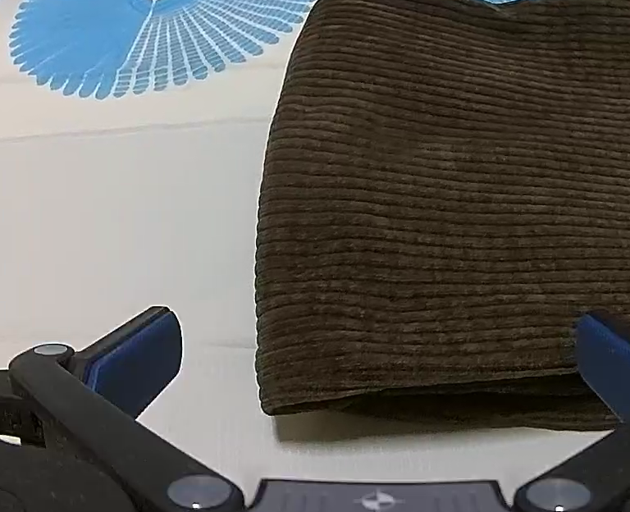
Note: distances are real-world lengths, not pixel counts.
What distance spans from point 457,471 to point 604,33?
280mm

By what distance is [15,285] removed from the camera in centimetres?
32.0

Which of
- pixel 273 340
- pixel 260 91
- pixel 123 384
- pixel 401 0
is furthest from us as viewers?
pixel 260 91

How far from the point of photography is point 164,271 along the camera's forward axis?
0.33m

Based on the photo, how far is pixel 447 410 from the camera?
27.1cm

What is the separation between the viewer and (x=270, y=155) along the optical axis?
0.28 m

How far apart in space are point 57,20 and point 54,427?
486 mm

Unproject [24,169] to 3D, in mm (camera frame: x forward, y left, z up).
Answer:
(371, 195, 51)

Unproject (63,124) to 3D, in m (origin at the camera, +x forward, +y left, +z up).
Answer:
(0.394, 0.178, 0.086)

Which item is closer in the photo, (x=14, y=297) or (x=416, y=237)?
(x=416, y=237)

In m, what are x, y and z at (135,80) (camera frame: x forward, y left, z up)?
(0.419, 0.133, 0.124)

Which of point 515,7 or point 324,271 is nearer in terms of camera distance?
point 324,271

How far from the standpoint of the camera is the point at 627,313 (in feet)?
0.79

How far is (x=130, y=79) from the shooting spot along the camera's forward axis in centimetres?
42.0

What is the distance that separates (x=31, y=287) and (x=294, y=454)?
6.84 inches

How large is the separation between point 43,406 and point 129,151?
319mm

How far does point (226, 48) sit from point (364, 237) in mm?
249

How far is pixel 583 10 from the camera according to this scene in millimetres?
341

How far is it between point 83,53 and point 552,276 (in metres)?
0.38

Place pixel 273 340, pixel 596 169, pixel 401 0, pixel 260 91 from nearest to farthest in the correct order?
pixel 273 340, pixel 596 169, pixel 401 0, pixel 260 91

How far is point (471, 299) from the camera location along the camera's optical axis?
0.818 ft

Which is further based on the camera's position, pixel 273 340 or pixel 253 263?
pixel 253 263

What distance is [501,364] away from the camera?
0.764 feet
